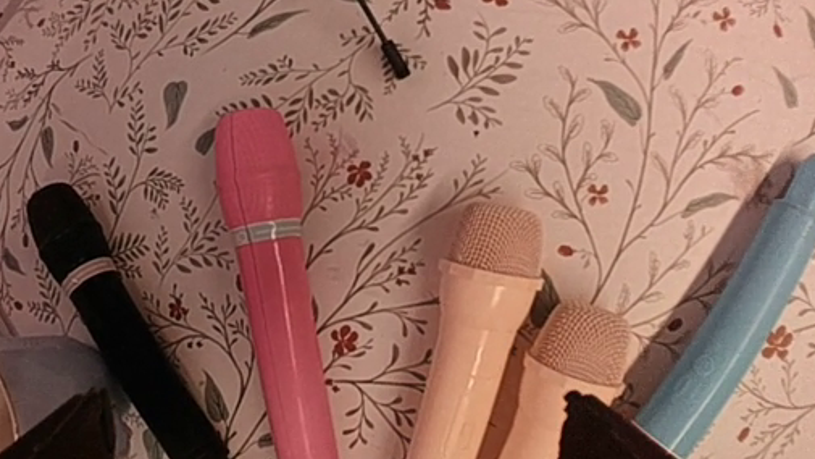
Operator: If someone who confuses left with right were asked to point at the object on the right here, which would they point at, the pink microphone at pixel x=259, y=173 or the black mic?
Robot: The black mic
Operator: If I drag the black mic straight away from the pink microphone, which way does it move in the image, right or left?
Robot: Left
